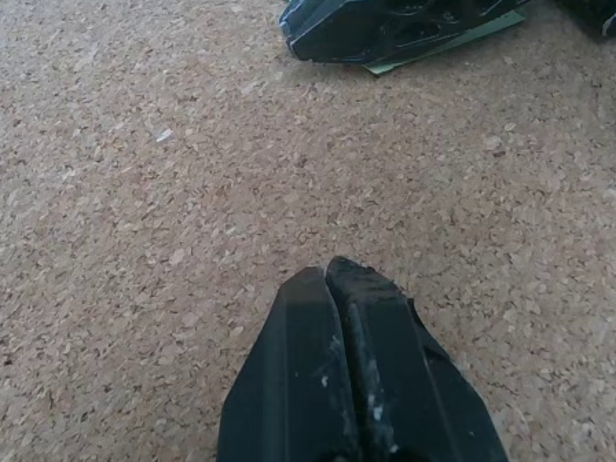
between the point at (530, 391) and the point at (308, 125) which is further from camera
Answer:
The point at (308, 125)
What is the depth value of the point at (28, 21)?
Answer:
Around 0.161 m
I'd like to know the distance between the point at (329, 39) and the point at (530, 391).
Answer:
Around 0.088 m
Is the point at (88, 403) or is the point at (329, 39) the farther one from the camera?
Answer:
The point at (329, 39)
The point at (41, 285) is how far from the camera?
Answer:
Around 0.108 m
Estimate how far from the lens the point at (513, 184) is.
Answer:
Around 0.118 m
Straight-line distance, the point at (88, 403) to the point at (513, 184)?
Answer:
Around 0.096 m
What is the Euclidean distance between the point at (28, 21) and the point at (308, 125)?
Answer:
Around 0.099 m
